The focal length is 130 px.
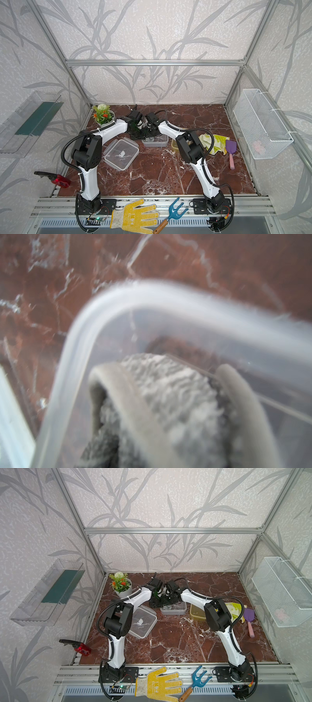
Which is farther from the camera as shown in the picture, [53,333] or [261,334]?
[53,333]

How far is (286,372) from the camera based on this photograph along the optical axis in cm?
8.9

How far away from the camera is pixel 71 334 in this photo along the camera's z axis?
121 millimetres

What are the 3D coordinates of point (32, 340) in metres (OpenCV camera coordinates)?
(-0.136, -0.011, 0.131)

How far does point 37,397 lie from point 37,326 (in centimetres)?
7.2

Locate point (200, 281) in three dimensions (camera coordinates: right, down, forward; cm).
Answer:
(3.1, -4.6, 9.8)

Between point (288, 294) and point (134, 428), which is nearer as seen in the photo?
point (134, 428)

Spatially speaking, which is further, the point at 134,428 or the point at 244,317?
the point at 244,317

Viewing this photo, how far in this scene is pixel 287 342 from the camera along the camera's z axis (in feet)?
0.291

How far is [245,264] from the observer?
93 millimetres

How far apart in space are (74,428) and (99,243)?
0.163 meters

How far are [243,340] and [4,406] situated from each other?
0.215 metres

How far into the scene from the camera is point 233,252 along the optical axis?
0.309ft

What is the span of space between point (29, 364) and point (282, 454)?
0.226 meters

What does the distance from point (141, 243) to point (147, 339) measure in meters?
0.072

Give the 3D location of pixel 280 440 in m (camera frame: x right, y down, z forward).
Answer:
(0.077, 0.052, 0.089)

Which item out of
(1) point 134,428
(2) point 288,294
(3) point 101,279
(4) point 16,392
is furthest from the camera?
(4) point 16,392

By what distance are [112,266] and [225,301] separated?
95 millimetres

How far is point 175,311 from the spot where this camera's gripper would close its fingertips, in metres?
0.083

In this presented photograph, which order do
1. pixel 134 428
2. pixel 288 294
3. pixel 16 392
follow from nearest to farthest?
pixel 134 428 → pixel 288 294 → pixel 16 392

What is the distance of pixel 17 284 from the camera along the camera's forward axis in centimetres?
13.5

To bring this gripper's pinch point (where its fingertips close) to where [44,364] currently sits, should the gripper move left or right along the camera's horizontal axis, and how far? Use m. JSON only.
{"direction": "left", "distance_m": 0.109}

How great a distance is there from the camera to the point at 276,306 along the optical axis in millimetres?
90

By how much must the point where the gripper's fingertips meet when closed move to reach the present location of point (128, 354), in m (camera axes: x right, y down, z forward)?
(-0.015, -0.048, 0.014)

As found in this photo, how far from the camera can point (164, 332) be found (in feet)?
0.338

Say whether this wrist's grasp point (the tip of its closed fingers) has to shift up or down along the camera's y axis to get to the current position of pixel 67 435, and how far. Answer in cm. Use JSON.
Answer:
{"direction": "down", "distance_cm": 2.7}

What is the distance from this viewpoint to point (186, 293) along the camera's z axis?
100 mm
